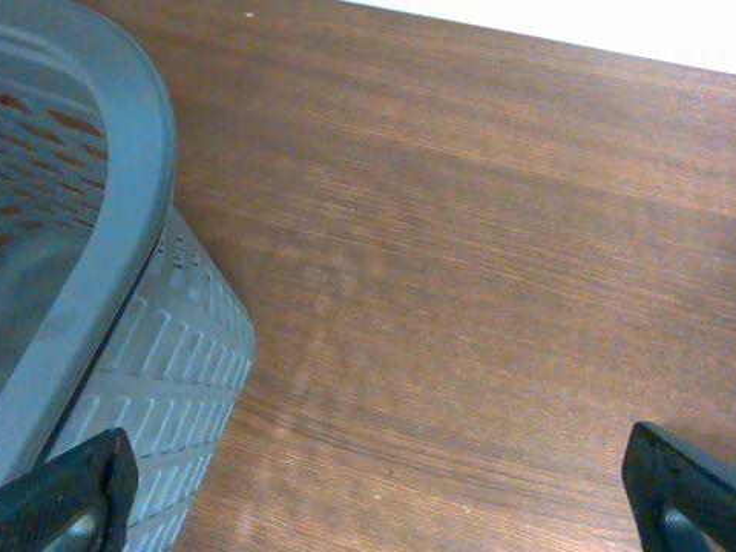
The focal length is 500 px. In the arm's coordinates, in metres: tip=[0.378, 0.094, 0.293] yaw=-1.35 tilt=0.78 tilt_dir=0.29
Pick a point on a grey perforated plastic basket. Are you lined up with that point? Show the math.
Grey perforated plastic basket: pixel (46, 247)
Where the gripper would land if it went straight down: (405, 445)
Error right in the picture ≈ -0.297 m
Error up in the picture ≈ 0.151 m
Picture right, in the arm's axes = (cos(yaw), sin(yaw)) = (cos(-1.35), sin(-1.35)) = (0.219, -0.976)
Picture up, in the arm's axes = (-sin(yaw), cos(yaw)) = (0.976, 0.219)
Move = error right * picture right + error up * picture up = -0.297 * (0.219, -0.976) + 0.151 * (0.976, 0.219) = (0.082, 0.323) m
Goal = tip + move = (0.378, 0.094) + (0.082, 0.323) = (0.460, 0.417) m
Distance to move = sqrt(0.082^2 + 0.323^2) = 0.333 m
Lined up (within 0.02 m)? 0.333 >= 0.02, so no
